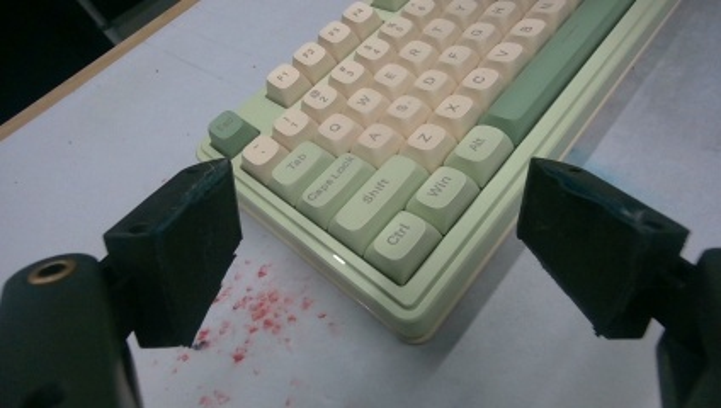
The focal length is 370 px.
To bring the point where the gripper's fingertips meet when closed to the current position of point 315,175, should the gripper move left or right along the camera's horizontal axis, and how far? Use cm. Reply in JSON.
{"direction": "left", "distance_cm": 2.3}

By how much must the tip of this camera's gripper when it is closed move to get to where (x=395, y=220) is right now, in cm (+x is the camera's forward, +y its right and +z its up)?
(2.1, 0.7, -1.0)

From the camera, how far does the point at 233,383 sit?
0.461 feet

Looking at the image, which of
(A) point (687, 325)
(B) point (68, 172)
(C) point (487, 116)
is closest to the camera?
(A) point (687, 325)

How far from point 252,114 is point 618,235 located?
16.5 cm

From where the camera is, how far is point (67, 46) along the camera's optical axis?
1311 mm

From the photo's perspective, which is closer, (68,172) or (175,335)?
(175,335)

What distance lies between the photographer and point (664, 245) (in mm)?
66

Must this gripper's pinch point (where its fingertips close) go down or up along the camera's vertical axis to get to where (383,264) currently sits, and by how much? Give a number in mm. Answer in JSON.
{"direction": "down", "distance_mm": 24}

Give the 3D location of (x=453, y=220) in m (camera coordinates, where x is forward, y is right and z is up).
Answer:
(0.129, 0.032, -0.005)

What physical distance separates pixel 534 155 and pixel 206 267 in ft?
0.39

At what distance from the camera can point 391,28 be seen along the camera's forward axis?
0.19 m

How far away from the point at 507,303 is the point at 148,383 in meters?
0.14

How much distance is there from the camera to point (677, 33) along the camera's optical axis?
0.18 metres

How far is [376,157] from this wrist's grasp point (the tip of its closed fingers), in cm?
4.3

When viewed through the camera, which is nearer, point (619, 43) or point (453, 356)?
point (453, 356)

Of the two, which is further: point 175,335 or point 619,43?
point 619,43

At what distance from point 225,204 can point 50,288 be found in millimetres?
39

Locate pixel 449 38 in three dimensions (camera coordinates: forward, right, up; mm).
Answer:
(178, 43, 81)

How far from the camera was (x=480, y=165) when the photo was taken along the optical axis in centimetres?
13.3

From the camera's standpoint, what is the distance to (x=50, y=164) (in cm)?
27.3

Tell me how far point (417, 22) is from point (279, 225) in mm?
124

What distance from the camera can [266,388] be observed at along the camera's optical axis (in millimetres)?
136

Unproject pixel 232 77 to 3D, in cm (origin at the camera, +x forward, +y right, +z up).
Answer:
(27.3, -9.6, 9.5)

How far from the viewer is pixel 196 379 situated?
14.5 centimetres

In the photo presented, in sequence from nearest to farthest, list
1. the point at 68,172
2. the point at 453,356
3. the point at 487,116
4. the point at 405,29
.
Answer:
the point at 453,356 → the point at 487,116 → the point at 405,29 → the point at 68,172

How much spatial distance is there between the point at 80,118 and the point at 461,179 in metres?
0.32
